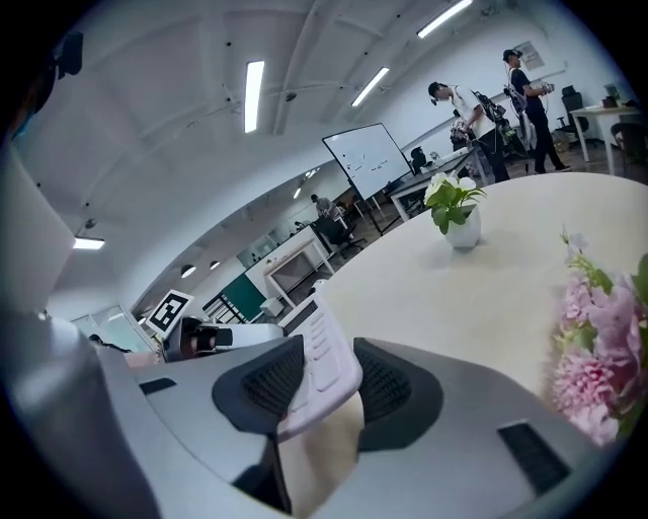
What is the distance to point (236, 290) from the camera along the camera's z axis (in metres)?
3.06

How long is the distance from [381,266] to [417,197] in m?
2.84

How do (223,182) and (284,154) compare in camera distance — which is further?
(284,154)

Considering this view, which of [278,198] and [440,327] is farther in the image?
[278,198]

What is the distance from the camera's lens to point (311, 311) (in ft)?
0.59

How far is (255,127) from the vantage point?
198.2 centimetres

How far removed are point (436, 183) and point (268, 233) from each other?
16.892ft

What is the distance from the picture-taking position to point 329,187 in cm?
540.6

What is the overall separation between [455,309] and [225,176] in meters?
4.19

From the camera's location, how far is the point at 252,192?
3182 millimetres

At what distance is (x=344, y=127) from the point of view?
4029mm

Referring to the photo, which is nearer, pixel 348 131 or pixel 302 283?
pixel 348 131

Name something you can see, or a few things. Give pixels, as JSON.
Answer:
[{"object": "calculator", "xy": [324, 365]}]

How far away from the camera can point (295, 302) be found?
9.255ft

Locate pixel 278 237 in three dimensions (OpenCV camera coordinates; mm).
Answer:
(-1594, -812, 4969)

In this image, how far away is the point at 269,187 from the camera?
10.928 feet

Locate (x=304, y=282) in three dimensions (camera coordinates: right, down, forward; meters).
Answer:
(-0.520, 0.475, 3.530)

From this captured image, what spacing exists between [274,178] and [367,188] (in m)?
2.58
